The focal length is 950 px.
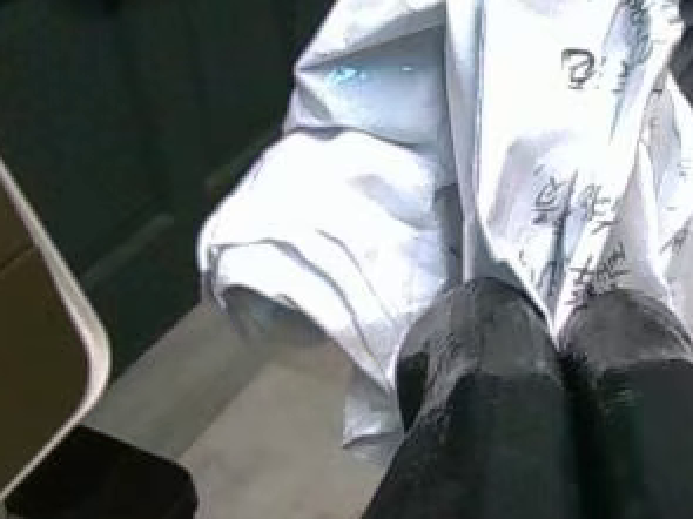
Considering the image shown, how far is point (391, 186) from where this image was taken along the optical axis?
4.80 inches

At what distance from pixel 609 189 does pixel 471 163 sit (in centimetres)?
1.6

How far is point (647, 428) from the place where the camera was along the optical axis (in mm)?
65

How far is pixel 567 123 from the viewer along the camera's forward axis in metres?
0.10

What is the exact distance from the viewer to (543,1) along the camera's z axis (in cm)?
10.7

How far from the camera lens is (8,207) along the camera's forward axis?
441mm

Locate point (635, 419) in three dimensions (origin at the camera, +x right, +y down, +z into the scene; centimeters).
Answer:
(2.1, 1.1, 6.6)

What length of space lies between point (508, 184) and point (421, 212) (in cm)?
1.9

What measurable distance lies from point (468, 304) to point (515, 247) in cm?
1.1

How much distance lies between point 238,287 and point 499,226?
1.30 inches

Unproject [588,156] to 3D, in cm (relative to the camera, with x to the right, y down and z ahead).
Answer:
(2.7, -1.2, 10.5)

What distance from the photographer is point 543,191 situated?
104 mm

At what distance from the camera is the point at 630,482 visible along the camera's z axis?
6.1 cm

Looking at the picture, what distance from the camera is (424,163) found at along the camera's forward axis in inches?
4.83

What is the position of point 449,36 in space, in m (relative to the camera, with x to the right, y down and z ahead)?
(0.012, -0.025, 0.110)

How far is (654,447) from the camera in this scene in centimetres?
6.3
